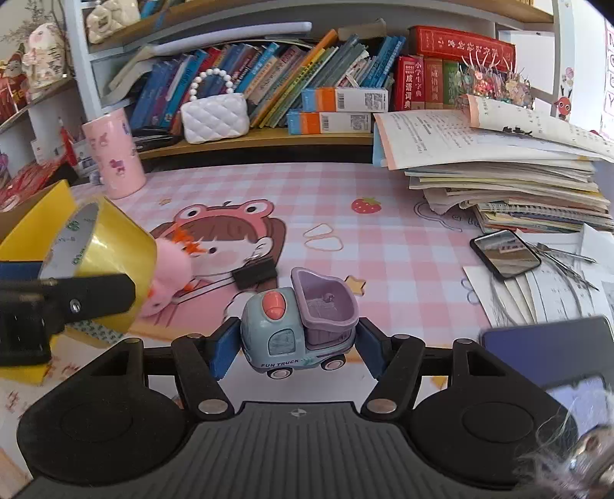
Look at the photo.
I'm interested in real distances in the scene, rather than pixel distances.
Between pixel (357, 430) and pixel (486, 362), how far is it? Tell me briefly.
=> I get 5.0 centimetres.
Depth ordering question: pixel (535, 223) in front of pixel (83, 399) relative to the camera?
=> no
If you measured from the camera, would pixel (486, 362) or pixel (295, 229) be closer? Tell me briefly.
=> The nearer one is pixel (486, 362).
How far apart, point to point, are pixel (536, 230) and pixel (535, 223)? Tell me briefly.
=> About 0.9 centimetres.
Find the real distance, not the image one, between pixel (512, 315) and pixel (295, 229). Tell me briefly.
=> roughly 24.6 centimetres
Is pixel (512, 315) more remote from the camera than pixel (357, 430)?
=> yes
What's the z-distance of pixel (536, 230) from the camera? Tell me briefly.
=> The camera is 25.3 centimetres from pixel (536, 230).
